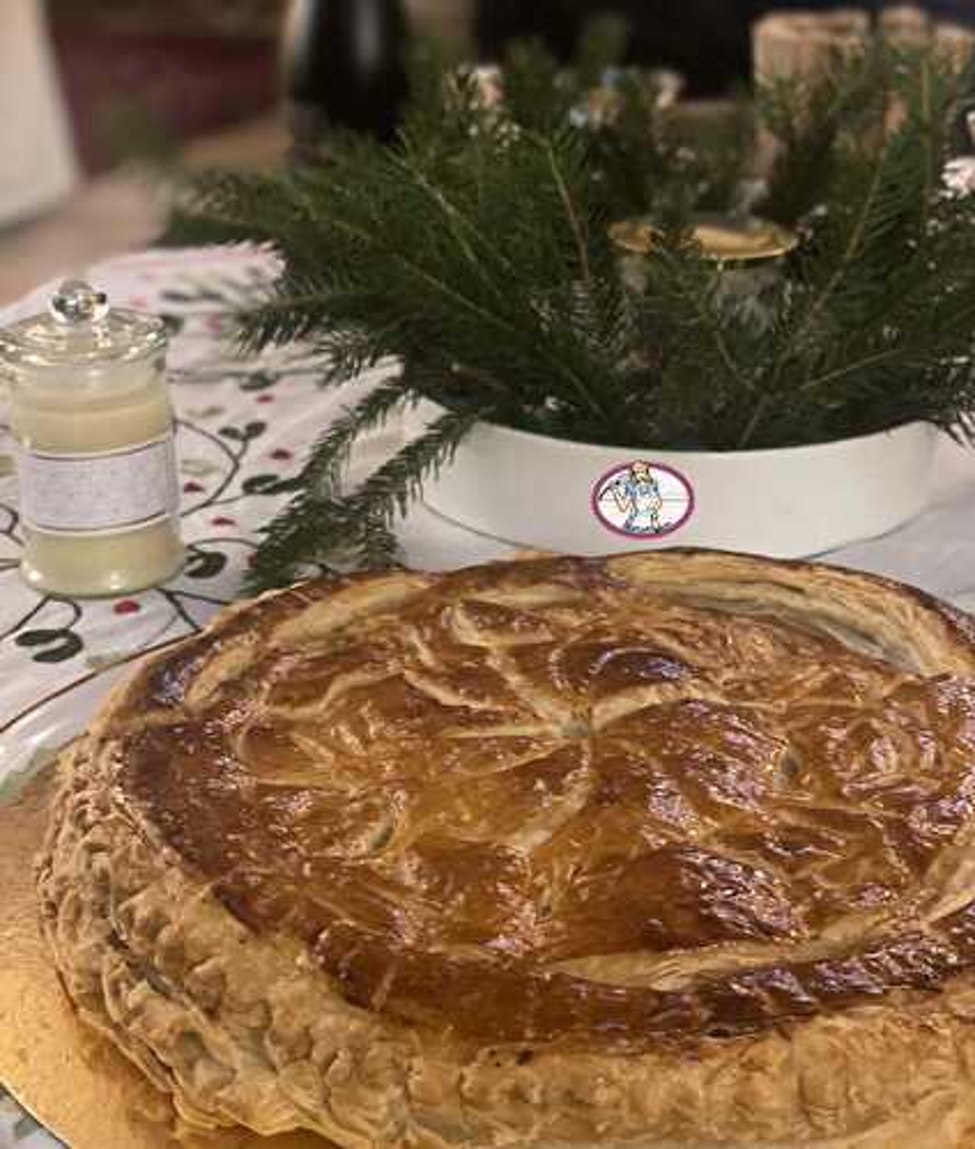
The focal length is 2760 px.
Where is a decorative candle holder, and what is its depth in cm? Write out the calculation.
Pixel: (725, 249)
Edges: (610, 237), (780, 267)
Size in the image = √((780 − 610)² + (267 − 237)²) = 173 px
Real size ≈ 8.0 cm
Depth = focal length × real size ÷ size in the image = 2760 × 8.0 ÷ 173 = 127.6 cm
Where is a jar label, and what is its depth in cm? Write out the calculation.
Pixel: (100, 488)
Edges: (21, 495), (178, 481)
Size in the image = √((178 − 21)² + (495 − 481)²) = 158 px
Real size ≈ 6.7 cm
Depth = focal length × real size ÷ size in the image = 2760 × 6.7 ÷ 158 = 117.0 cm
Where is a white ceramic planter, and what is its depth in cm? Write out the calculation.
Pixel: (684, 490)
Edges: (426, 490), (927, 495)
Size in the image = √((927 − 426)² + (495 − 490)²) = 501 px
Real size ≈ 21.9 cm
Depth = focal length × real size ÷ size in the image = 2760 × 21.9 ÷ 501 = 120.6 cm
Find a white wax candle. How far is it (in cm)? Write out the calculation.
Pixel: (97, 479)
Edges: (90, 368), (104, 594)
Size in the image = √((104 − 90)² + (594 − 368)²) = 226 px
Real size ≈ 9.7 cm
Depth = focal length × real size ÷ size in the image = 2760 × 9.7 ÷ 226 = 118.5 cm
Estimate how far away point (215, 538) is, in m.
1.279
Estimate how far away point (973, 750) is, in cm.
96.9
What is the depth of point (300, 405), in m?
1.449
